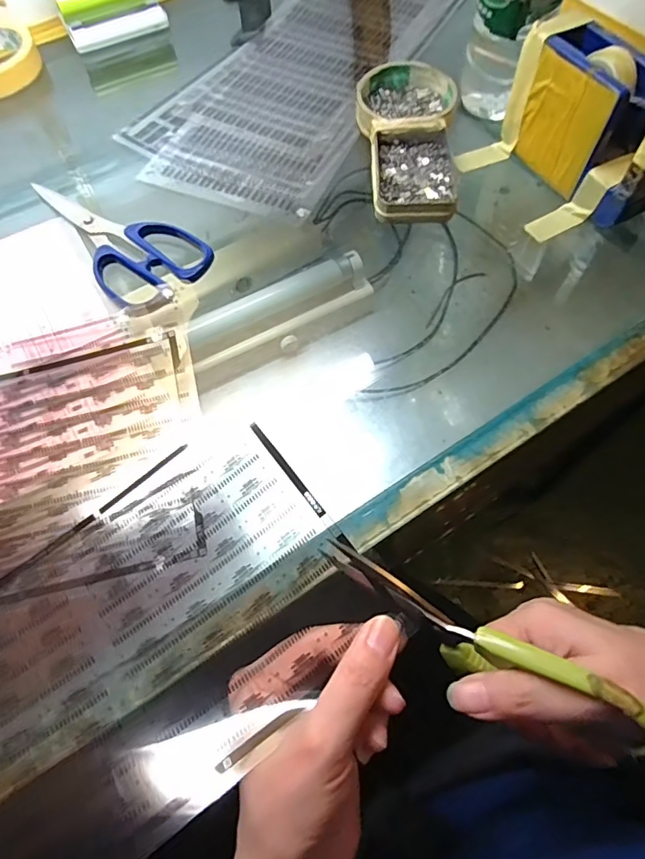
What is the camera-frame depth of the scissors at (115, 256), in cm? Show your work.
Edge pixels: (39, 197), (212, 250)
Actual span parallel to the image plane ~ 13.7 cm
Span in pixels = sqrt((212 - 39)**2 + (250 - 197)**2) = 181 px
Focal length ~ 500 px
Depth = focal length * actual span / span in pixels = 500 * 13.7 / 181 = 37.8 cm
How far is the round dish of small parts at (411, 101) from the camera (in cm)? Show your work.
Edge pixels: (355, 99), (458, 99)
Actual span parallel to the image plane ~ 8.8 cm
Span in pixels = 458 - 355 = 103 px
Depth = focal length * actual span / span in pixels = 500 * 8.8 / 103 = 42.7 cm
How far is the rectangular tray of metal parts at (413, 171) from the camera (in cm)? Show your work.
Edge pixels: (413, 120), (413, 222)
Actual span parallel to the image plane ~ 8.1 cm
Span in pixels = 222 - 120 = 102 px
Depth = focal length * actual span / span in pixels = 500 * 8.1 / 102 = 39.7 cm
